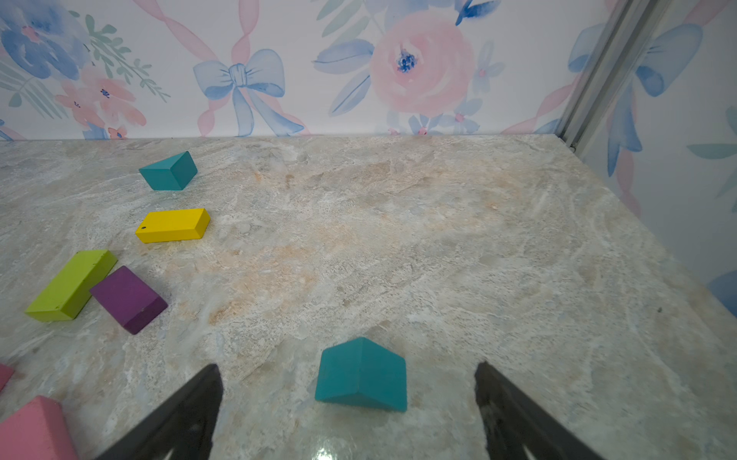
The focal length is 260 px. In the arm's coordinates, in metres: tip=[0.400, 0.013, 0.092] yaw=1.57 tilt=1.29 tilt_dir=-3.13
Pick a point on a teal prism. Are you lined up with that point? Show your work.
Teal prism: pixel (361, 374)
Where the gripper would land if lowered straight down: (359, 433)
Error right in the picture ≈ 0.001 m
Error up in the picture ≈ 0.020 m
Picture right, in the arm's axes = (cos(yaw), sin(yaw)) = (cos(1.57), sin(1.57)) = (0.001, 1.000)
Picture up, in the arm's axes = (-sin(yaw), cos(yaw)) = (-1.000, 0.001)
Move = error right * picture right + error up * picture up = 0.001 * (0.001, 1.000) + 0.020 * (-1.000, 0.001) = (-0.020, 0.001) m
Target = tip + move = (0.400, 0.013) + (-0.020, 0.001) = (0.380, 0.014) m
Distance to move = sqrt((-0.020)^2 + 0.001^2) = 0.02002 m
Lined up (within 0.02 m)? 0.02002 >= 0.02, so no
